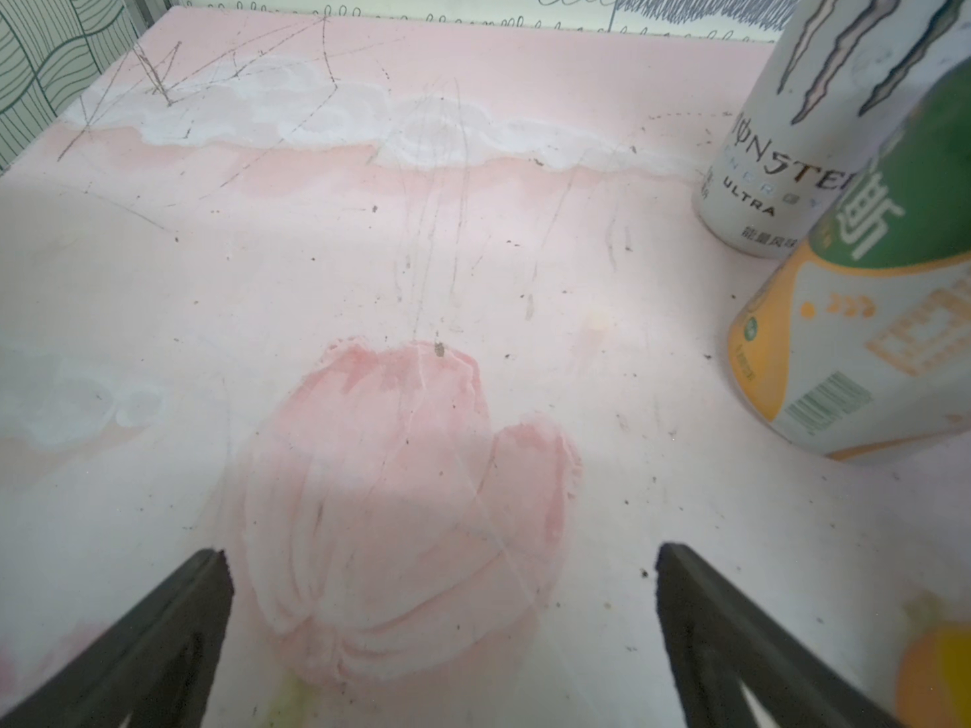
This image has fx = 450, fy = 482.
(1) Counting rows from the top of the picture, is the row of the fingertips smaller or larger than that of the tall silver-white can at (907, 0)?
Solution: Larger.
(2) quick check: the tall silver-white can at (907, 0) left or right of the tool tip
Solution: Right.
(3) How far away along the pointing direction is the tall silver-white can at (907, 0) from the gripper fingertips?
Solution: 93 mm.
